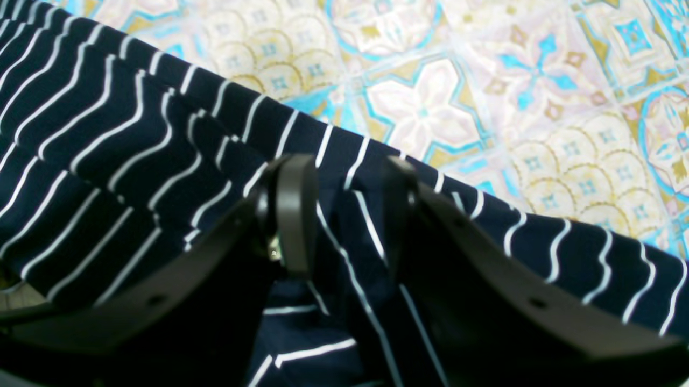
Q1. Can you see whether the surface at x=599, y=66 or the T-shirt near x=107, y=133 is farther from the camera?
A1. surface at x=599, y=66

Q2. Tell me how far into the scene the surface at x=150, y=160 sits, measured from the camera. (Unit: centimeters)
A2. 17

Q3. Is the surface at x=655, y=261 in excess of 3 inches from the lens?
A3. Yes

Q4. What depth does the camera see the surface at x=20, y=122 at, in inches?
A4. 7

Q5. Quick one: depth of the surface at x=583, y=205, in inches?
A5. 8

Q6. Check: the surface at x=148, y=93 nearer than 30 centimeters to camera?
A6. Yes

